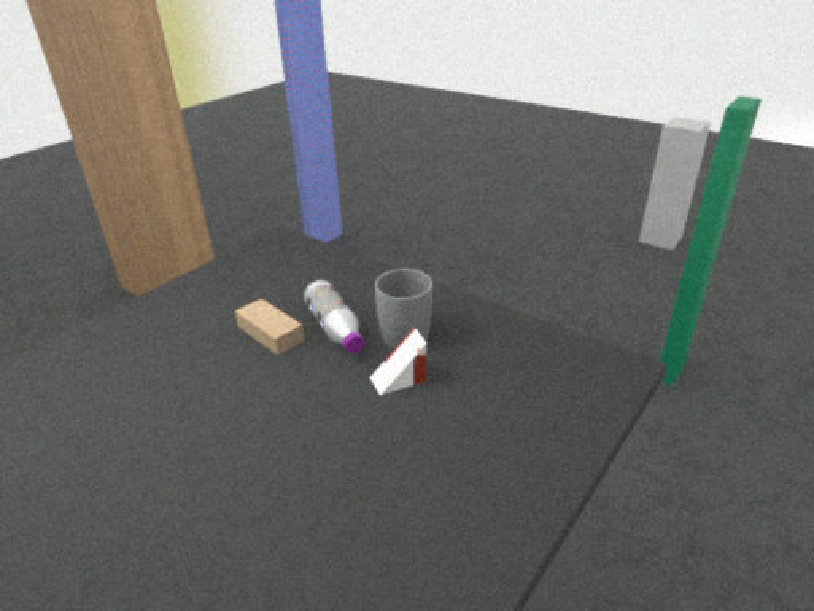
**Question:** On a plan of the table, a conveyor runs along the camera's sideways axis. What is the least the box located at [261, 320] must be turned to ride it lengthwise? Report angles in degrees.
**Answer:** about 45 degrees

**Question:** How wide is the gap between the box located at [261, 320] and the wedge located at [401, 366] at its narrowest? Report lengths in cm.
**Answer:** about 14.4 centimeters

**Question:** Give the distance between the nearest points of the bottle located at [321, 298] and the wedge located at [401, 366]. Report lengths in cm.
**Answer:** about 5.2 centimeters

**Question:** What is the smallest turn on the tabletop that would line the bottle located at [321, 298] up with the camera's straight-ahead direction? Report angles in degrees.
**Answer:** about 26 degrees

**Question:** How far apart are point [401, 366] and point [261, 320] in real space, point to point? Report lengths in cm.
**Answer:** about 25.5 centimeters

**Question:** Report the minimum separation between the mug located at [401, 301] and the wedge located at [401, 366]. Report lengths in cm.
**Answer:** about 3.2 centimeters

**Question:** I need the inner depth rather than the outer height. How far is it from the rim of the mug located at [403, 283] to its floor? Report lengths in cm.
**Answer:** about 9.3 centimeters

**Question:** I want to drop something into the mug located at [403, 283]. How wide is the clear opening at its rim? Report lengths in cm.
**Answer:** about 8.0 centimeters

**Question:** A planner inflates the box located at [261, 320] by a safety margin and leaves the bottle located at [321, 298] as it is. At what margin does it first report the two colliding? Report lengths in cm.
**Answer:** about 2.9 centimeters

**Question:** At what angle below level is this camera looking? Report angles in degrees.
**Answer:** about 33 degrees

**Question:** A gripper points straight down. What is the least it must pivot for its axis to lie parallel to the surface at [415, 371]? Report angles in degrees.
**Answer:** about 0 degrees

